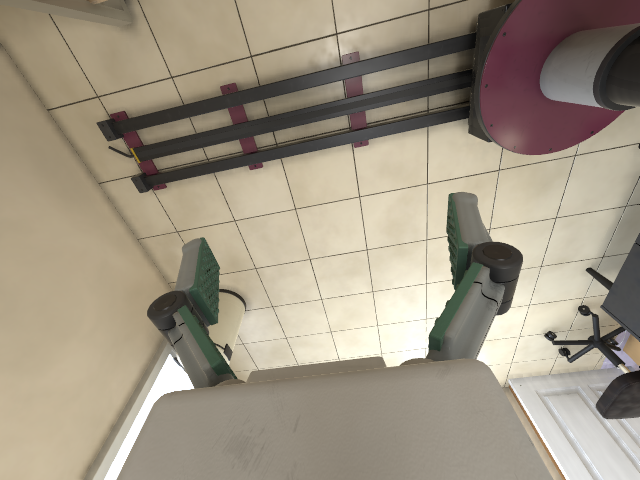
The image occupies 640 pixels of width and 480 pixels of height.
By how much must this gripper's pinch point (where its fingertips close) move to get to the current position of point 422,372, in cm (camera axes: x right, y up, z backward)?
(1.8, -3.1, 10.3)

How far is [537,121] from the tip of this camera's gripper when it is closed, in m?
0.974

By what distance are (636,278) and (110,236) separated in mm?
2307

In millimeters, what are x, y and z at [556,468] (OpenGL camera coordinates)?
(1469, -1419, -1663)

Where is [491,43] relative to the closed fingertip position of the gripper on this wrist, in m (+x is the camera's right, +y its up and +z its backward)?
(0.448, 0.512, -0.545)

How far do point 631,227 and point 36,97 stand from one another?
2619 mm

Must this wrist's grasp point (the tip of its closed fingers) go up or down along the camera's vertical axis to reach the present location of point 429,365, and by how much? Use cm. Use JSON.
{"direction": "down", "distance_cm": 3.0}

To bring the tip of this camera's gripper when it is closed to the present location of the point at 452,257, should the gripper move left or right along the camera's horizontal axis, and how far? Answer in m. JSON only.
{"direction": "right", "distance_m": 0.057}

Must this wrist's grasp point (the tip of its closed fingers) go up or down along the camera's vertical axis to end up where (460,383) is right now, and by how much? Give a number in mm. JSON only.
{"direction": "down", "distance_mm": 32}

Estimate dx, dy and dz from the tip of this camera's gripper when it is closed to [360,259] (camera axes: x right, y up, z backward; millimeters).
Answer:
(210, -106, -1249)

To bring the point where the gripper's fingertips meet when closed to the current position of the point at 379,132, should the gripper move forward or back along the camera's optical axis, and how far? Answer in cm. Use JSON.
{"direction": "forward", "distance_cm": 86.5}

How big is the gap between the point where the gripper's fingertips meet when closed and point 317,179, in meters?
1.043

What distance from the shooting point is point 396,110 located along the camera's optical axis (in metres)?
1.018

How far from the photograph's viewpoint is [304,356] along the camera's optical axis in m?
1.873

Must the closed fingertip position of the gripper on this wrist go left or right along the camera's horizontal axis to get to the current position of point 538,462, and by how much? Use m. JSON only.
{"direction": "right", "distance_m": 0.031}

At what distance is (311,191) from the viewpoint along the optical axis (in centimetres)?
119.9

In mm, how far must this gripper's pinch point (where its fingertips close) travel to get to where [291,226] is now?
1150

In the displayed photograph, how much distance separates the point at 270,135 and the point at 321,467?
1.137 metres

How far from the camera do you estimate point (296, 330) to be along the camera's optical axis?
5.645ft

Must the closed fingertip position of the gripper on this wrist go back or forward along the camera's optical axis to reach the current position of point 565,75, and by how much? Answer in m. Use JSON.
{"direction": "forward", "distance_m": 0.500}
